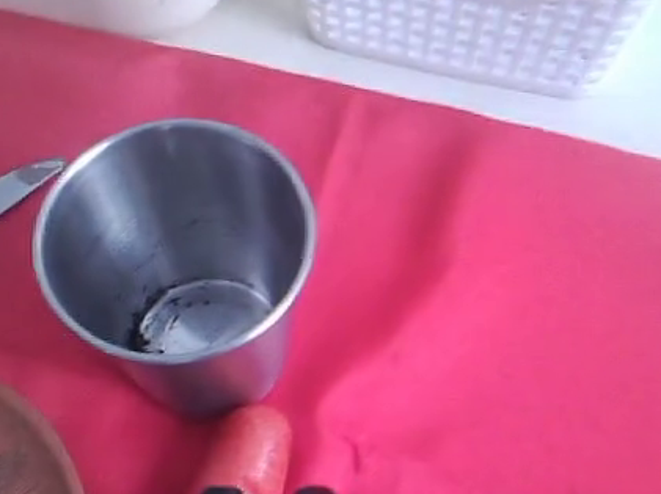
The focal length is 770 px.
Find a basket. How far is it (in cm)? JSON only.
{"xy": [551, 38], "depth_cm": 29.0}
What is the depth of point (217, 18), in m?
0.348
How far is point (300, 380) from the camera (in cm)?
27.5
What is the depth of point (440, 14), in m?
0.298
